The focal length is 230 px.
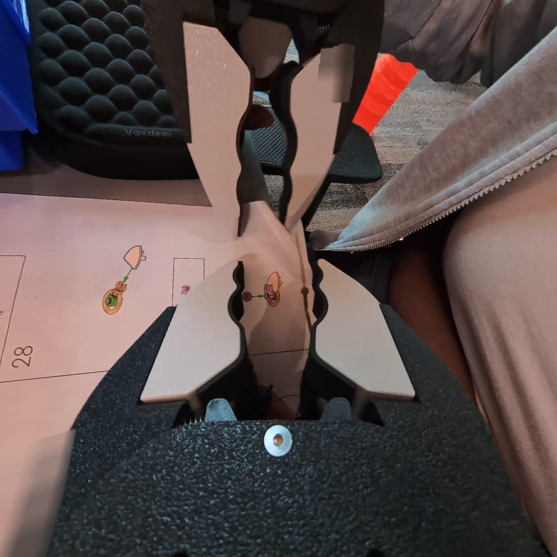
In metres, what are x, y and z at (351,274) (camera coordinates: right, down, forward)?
(0.078, -0.005, 0.252)

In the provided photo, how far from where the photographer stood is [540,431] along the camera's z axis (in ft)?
0.372

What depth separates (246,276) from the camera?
5.80 inches

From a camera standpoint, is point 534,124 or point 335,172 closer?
point 534,124

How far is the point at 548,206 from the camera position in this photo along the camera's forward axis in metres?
0.120

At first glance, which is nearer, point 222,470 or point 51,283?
point 222,470

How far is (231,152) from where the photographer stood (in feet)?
0.374

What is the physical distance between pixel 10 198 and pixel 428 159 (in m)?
0.291

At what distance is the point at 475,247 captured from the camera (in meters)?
0.143

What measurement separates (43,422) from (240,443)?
0.366 feet

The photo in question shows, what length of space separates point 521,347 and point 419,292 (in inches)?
2.78

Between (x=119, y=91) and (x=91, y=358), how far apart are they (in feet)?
0.501

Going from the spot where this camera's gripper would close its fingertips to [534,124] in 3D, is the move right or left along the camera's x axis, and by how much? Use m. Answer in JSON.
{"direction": "right", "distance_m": 0.149}

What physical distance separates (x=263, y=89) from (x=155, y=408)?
15.4cm

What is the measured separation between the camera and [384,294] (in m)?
0.208

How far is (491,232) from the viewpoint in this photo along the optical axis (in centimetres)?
13.8

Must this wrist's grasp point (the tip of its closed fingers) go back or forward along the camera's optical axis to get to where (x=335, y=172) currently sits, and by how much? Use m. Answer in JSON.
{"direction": "forward", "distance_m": 0.136}

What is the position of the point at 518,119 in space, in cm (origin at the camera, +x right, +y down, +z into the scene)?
(14.8, -9.8, 14.4)

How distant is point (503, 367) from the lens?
12.7 cm

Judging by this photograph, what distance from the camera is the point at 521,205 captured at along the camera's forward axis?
0.130 metres

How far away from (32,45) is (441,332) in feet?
1.010

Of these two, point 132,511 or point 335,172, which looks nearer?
point 132,511

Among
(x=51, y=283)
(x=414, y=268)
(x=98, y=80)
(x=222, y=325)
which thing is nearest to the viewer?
(x=222, y=325)

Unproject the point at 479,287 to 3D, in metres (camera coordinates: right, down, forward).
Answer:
(0.118, 0.005, 0.137)

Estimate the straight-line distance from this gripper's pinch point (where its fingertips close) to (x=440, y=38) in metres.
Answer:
0.255

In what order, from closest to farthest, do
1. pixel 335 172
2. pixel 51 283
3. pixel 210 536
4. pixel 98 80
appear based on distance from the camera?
1. pixel 210 536
2. pixel 51 283
3. pixel 98 80
4. pixel 335 172

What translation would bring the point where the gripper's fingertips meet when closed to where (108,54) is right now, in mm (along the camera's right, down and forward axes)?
(-106, -130, 1)
